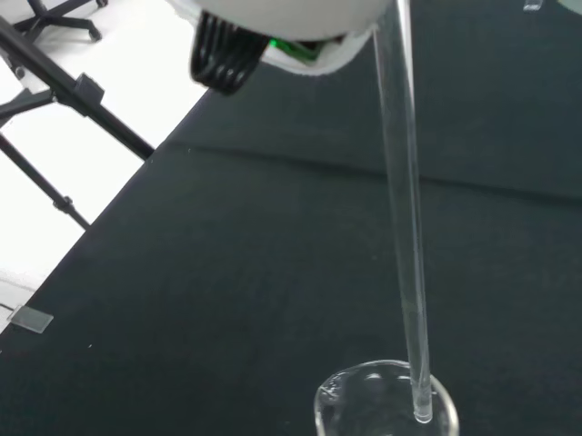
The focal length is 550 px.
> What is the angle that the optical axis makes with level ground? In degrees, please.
45
